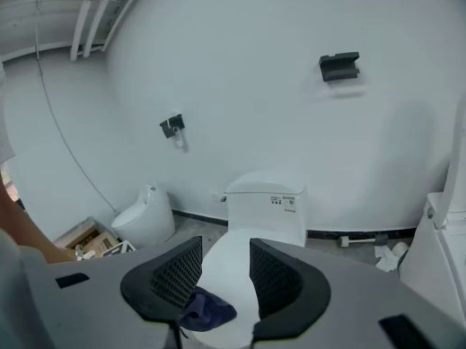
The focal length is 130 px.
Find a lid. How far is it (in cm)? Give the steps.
Pixel: (261, 180)
Endpoints: (234, 181), (301, 182)
Apparent span = sqrt((301 - 234)^2 + (182 - 181)^2) = 67 px
True span: about 29.6 cm
Distance = focal length * true span / apparent span = 130 * 29.6 / 67 = 57.4 cm
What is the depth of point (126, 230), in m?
1.03
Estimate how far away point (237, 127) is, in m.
0.81
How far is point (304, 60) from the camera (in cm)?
47.3
